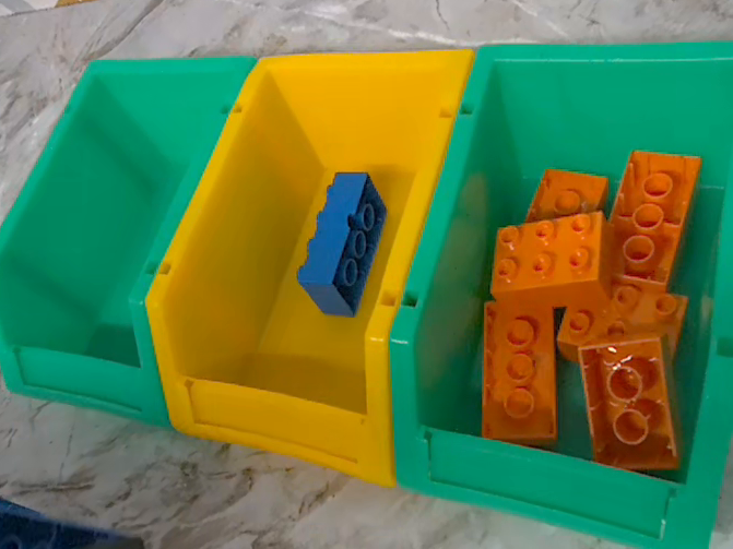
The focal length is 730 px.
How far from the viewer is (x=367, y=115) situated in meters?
0.391

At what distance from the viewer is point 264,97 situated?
38.7 centimetres

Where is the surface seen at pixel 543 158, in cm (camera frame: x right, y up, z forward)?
(8.8, 5.2, 36.6)

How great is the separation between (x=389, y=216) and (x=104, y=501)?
0.212 meters

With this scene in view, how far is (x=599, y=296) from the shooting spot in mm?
307

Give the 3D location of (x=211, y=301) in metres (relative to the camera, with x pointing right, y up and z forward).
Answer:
(-0.076, -0.014, 0.361)

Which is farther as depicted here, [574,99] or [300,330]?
[300,330]

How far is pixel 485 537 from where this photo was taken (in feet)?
1.013

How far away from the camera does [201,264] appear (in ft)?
1.162

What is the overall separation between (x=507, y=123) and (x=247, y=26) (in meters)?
0.267

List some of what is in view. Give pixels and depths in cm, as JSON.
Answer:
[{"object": "orange bricks", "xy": [589, 289], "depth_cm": 30.5}]

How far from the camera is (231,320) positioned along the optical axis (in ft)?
1.234

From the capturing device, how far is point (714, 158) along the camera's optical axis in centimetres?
32.9

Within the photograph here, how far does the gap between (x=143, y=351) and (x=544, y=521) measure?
0.195 m

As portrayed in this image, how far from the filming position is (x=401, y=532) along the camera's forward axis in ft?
1.061

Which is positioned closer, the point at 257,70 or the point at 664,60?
the point at 664,60

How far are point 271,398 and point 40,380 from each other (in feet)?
0.504

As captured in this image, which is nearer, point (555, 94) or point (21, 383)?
point (555, 94)
